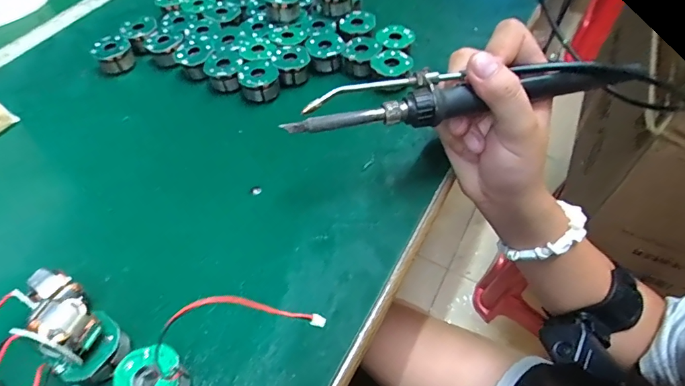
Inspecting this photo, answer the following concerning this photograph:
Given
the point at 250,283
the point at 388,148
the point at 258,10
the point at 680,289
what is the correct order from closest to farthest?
the point at 250,283 < the point at 388,148 < the point at 258,10 < the point at 680,289

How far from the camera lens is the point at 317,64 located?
0.35m

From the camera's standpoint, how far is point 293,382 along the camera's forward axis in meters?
0.21

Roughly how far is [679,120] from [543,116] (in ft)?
0.61

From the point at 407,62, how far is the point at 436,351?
0.31 metres

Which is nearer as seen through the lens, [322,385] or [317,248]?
[322,385]

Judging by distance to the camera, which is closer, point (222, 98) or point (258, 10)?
point (222, 98)

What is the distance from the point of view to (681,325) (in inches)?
11.63

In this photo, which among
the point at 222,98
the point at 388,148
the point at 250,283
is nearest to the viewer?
the point at 250,283

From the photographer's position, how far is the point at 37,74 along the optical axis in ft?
1.21

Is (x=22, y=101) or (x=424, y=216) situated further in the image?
(x=22, y=101)

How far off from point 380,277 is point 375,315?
22 millimetres

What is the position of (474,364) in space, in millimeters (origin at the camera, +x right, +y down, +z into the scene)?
(138, 179, 426)

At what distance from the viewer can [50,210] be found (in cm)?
29.3

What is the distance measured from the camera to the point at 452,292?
1108 millimetres

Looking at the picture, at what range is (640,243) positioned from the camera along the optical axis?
1.484ft

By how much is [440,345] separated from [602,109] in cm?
34.8

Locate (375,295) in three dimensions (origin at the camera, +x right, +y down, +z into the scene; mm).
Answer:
(19, 58, 230)

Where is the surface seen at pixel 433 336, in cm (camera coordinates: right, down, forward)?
(10.5, 16.5, 46.9)

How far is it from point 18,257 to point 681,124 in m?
0.51

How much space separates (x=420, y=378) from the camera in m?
0.46

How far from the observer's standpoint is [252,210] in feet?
0.90

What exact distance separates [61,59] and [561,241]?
451mm
